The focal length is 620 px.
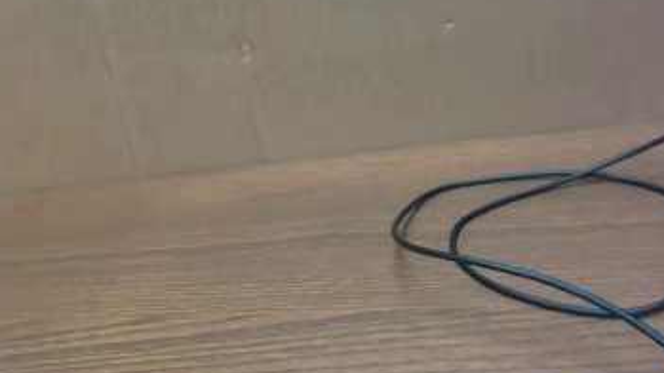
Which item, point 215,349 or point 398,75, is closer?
point 215,349

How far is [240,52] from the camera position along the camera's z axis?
60.5 cm

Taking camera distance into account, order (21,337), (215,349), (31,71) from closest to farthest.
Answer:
(215,349) → (21,337) → (31,71)

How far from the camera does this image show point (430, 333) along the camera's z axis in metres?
0.379

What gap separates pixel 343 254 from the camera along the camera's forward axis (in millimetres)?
469

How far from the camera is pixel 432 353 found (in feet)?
1.195

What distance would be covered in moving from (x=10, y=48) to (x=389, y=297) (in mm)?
494

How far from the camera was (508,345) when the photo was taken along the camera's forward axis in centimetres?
36.3

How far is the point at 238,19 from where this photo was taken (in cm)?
59.1

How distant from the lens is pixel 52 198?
657 mm

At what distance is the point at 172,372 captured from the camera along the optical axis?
14.81 inches

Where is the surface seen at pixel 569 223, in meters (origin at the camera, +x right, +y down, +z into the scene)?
(0.162, 0.026, 0.463)

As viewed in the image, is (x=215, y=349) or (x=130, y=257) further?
(x=130, y=257)

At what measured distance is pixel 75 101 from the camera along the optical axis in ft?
2.115

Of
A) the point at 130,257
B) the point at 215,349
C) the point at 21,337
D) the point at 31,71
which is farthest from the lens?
the point at 31,71

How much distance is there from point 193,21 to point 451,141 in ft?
0.905

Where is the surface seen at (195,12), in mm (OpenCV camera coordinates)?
(-134, -170, 591)

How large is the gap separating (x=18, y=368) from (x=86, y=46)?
1.164 feet

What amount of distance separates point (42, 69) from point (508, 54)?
0.470 meters

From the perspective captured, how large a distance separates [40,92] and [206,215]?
10.28 inches

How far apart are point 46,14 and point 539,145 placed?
1.630 feet

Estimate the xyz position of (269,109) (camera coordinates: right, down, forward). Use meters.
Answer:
(-0.065, -0.078, 0.625)

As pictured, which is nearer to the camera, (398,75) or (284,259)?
(284,259)
